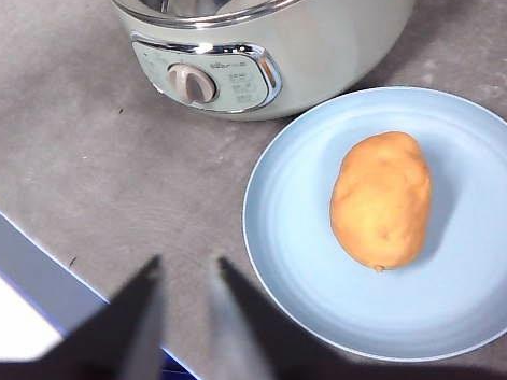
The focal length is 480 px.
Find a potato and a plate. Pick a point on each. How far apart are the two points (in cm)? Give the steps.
Potato: at (381, 192), depth ≈ 30.4 cm
Plate: at (432, 309), depth ≈ 31.5 cm
Gap across the image ≈ 8.4 cm
Depth gap = 31.5 - 30.4 = 1.1 cm
Total distance = √(gap across the image² + depth gap²) = √(8.4² + 1.1²) = 8.5 cm
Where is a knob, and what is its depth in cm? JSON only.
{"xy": [193, 83], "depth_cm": 36.1}
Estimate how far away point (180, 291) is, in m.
0.388
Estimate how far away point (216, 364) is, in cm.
35.0
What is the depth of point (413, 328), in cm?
31.2
